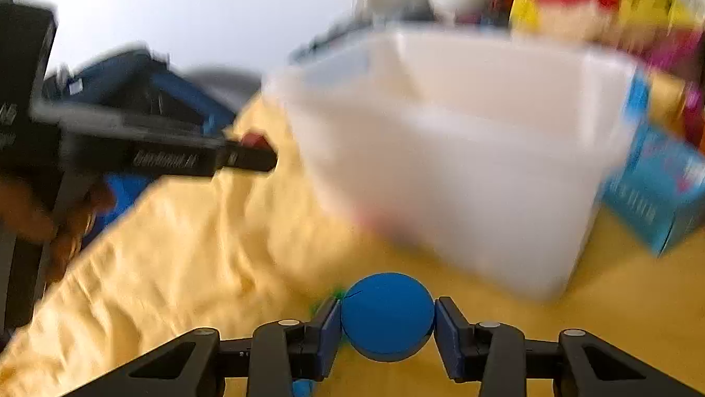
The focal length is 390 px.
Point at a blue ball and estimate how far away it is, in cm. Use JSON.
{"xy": [388, 315], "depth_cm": 12.3}
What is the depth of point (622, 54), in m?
0.386
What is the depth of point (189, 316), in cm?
28.7
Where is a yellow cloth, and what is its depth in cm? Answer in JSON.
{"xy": [183, 262], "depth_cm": 33.5}
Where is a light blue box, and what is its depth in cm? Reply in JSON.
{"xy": [659, 190], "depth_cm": 25.7}
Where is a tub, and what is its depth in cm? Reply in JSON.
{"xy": [470, 173], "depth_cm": 22.2}
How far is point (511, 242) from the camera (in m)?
0.240
